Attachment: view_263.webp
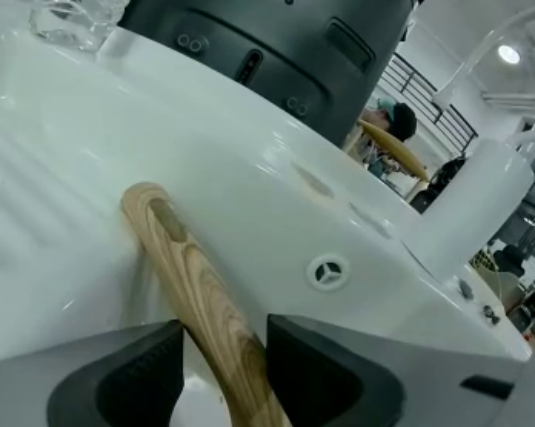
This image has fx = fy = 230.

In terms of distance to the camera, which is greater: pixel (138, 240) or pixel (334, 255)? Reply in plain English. Pixel (334, 255).
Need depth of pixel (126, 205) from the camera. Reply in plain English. Pixel (126, 205) sits about 10.6 centimetres away.
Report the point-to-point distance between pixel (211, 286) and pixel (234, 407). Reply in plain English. It's about 5.7 centimetres.
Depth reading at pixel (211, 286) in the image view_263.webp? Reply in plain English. Maybe 9.9 centimetres.
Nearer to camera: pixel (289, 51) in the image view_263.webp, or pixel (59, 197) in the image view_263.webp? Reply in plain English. That would be pixel (59, 197) in the image view_263.webp.
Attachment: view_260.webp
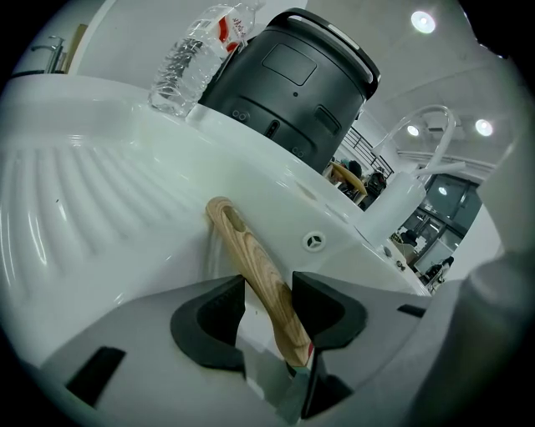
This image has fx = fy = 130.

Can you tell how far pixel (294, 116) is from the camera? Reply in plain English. About 36.9 centimetres.
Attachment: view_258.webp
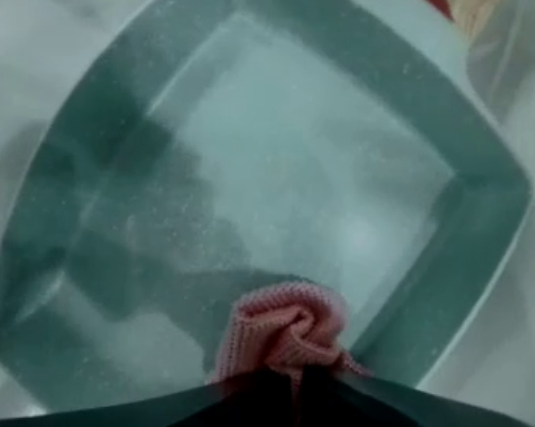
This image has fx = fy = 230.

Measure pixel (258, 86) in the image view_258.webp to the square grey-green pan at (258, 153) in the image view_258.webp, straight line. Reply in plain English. It's about 3.0 centimetres.
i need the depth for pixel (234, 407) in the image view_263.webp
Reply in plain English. Maybe 8.5 centimetres.
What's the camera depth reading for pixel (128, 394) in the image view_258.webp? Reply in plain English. Roughly 11.2 centimetres from the viewpoint.
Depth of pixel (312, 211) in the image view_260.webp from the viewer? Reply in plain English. About 12.7 centimetres.
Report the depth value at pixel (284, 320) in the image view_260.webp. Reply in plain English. Roughly 8.0 centimetres from the viewpoint.
